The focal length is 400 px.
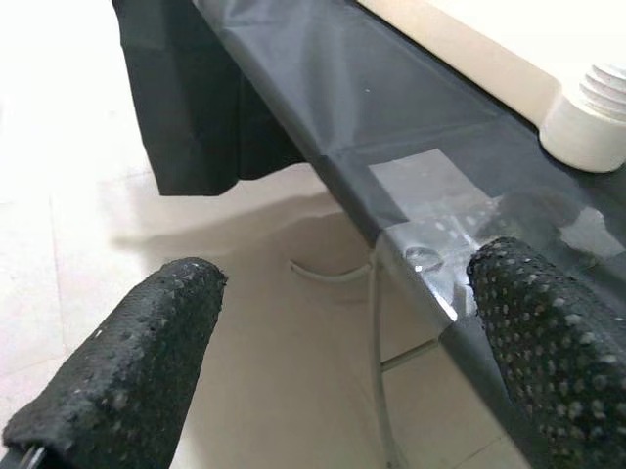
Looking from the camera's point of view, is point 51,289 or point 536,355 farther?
point 51,289

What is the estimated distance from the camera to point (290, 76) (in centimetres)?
36.3

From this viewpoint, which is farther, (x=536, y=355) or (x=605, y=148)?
(x=605, y=148)

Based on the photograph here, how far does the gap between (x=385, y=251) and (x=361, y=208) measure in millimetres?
36

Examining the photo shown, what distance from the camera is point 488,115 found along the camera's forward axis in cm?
32.1

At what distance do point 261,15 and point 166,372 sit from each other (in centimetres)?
45.2

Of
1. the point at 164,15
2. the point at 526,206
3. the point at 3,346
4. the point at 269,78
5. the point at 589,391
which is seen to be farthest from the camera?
the point at 3,346

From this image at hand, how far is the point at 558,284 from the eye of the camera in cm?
7.2

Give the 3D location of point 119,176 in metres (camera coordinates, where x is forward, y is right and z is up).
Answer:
(1.106, -0.547, 0.166)

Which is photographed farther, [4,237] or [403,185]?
[4,237]

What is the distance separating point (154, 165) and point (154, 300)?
78.4 centimetres

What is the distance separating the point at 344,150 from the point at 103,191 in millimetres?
964

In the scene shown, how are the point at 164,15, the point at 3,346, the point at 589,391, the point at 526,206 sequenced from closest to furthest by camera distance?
the point at 589,391
the point at 526,206
the point at 164,15
the point at 3,346

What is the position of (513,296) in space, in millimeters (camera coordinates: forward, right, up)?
(81, 40, -12)

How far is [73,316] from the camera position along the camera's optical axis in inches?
32.64

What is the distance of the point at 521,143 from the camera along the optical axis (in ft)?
0.975

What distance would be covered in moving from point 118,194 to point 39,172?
234mm

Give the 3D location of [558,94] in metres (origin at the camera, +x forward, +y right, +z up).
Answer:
(0.292, 0.180, 0.105)

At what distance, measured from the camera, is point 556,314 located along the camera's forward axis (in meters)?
0.068

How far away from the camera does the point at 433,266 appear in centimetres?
23.2

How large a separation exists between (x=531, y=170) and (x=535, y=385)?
0.242m

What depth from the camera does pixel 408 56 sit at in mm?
378

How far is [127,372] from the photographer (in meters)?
0.059
